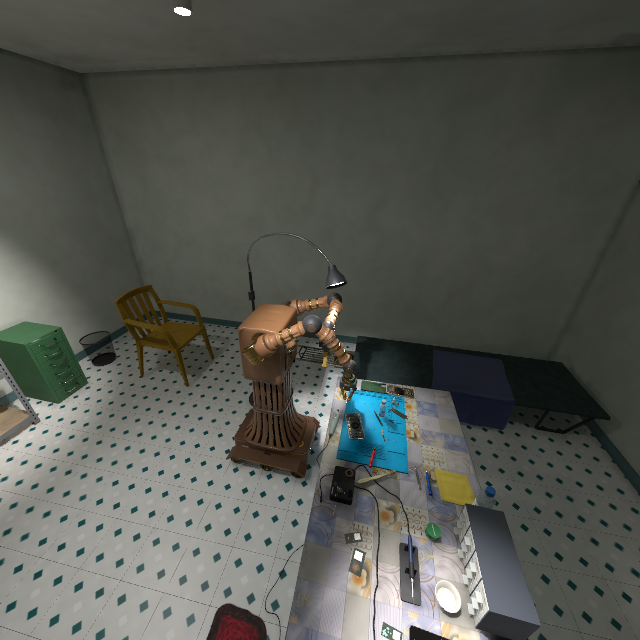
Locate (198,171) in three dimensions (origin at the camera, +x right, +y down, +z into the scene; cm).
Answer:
(-123.4, -150.9, 284.3)

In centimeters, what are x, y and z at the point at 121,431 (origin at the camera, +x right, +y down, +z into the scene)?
(-156.0, 87.6, 219.9)

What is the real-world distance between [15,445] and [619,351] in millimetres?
4587

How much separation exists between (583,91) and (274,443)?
3.281 meters

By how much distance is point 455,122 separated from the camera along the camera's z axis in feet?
7.292

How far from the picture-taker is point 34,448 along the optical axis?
6.738ft

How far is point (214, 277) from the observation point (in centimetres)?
338.6

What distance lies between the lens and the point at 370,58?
2.150m

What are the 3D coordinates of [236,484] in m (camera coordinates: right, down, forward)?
(-0.552, 1.088, 1.851)

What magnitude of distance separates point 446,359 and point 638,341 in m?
1.263

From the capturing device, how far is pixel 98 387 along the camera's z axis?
2626 mm

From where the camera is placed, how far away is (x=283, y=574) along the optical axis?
4.745 feet

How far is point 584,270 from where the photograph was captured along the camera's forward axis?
249.9cm

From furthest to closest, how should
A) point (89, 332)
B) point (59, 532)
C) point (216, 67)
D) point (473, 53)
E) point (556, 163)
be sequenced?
point (89, 332) → point (216, 67) → point (556, 163) → point (473, 53) → point (59, 532)

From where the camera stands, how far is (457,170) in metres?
2.365

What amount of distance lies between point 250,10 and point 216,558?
297.3 centimetres

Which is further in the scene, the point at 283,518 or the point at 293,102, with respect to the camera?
the point at 293,102

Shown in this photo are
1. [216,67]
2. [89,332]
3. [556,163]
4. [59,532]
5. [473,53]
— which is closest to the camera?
[59,532]

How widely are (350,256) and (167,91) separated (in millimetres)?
2265

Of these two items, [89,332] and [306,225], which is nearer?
[306,225]

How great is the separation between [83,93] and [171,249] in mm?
1574

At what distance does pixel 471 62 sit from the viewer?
2.046 meters

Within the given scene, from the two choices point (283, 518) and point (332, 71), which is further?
point (332, 71)
